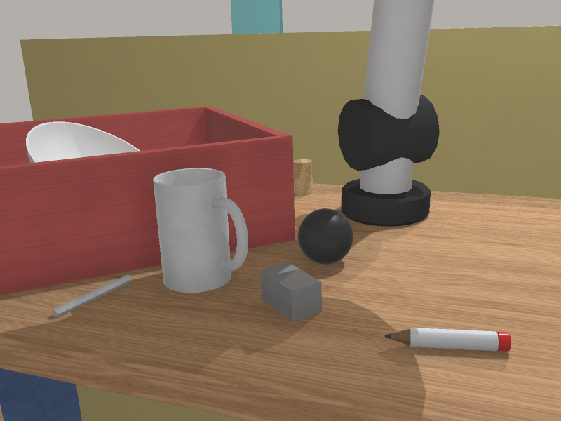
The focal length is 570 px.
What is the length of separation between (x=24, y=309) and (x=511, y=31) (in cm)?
88.0

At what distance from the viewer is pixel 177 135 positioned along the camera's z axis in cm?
85.7

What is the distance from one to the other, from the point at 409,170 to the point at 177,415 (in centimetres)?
109.9

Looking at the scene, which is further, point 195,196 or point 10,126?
point 10,126

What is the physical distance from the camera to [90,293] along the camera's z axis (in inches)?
20.43

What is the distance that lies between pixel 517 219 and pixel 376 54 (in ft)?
0.877

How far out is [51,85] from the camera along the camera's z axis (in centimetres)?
132.9

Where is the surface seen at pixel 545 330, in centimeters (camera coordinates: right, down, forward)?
(21.0, 9.4, 44.9)

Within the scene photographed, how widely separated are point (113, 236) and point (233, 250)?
130 mm

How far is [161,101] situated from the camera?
124.6 cm

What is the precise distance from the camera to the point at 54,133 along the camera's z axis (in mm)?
728

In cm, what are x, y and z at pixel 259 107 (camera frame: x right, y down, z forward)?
(-4.4, -21.4, 117.5)

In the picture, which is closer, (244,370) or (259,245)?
(244,370)

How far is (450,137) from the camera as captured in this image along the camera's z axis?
1068 millimetres

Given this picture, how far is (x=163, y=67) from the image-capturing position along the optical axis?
1.220 m

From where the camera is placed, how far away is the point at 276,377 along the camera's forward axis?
0.399 metres
